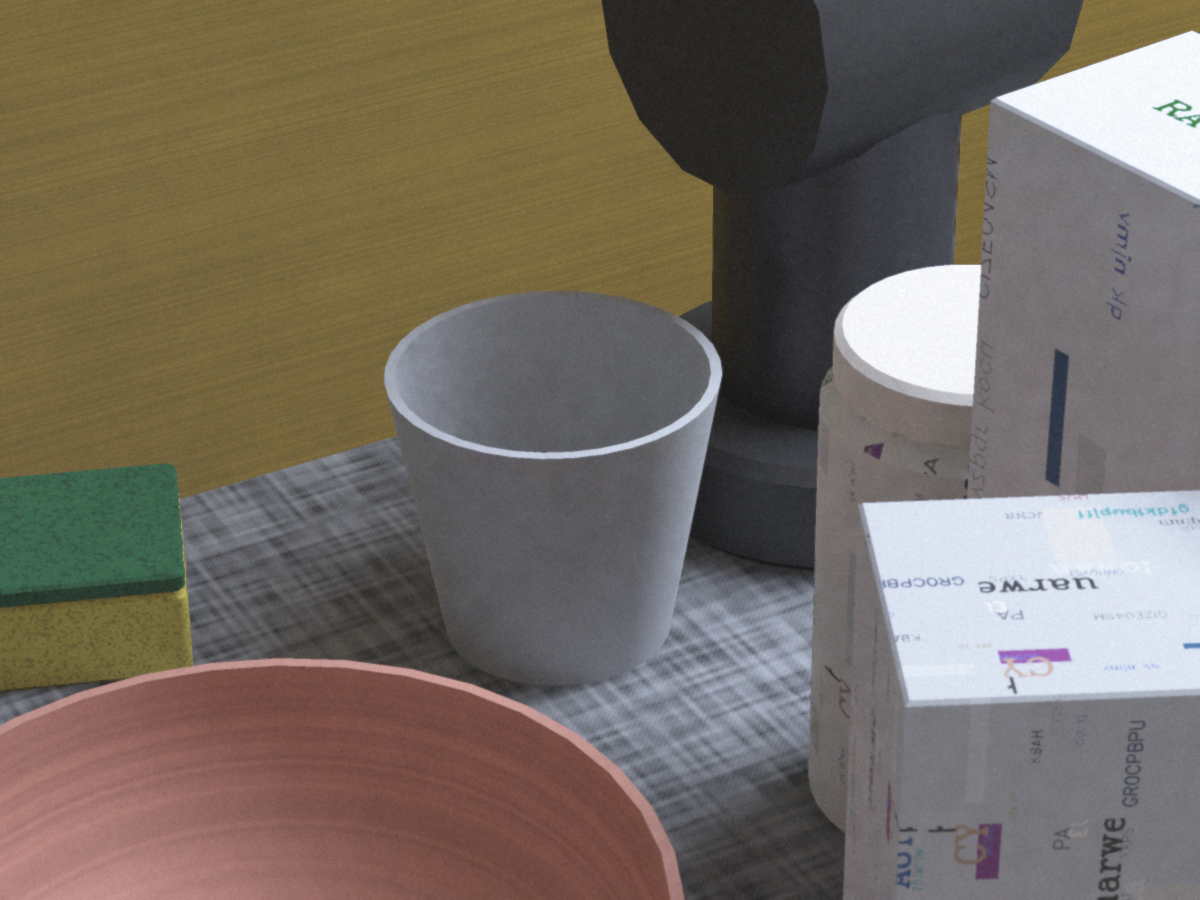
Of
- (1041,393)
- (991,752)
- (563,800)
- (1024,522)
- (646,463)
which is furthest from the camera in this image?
(646,463)

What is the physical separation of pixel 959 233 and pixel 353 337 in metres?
0.295

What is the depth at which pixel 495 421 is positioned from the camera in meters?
0.895

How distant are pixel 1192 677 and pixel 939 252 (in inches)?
14.70

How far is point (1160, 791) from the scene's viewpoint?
54.6 cm

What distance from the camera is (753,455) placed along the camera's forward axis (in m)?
0.901

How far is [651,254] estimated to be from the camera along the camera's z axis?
1291mm

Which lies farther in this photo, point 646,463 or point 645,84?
point 645,84

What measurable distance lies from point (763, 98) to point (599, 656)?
0.522 feet

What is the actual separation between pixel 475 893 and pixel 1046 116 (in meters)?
0.239

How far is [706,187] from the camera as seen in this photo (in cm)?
129.0

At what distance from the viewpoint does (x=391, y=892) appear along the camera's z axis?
757 millimetres

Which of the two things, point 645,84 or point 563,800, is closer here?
point 563,800

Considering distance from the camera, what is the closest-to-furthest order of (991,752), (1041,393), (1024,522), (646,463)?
(991,752)
(1024,522)
(1041,393)
(646,463)

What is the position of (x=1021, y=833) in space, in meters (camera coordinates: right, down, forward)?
(0.074, 0.067, 0.549)

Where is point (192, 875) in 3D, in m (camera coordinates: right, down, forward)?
(-0.099, 0.103, 0.758)

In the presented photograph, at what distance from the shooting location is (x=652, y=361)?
0.882 meters

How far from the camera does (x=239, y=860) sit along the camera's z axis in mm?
761

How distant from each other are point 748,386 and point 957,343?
18.2cm

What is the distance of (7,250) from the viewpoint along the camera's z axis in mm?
1139

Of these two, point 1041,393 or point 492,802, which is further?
point 492,802

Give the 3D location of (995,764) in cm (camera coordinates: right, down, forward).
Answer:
(6.9, 5.4, 54.1)

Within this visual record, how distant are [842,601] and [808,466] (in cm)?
13.4
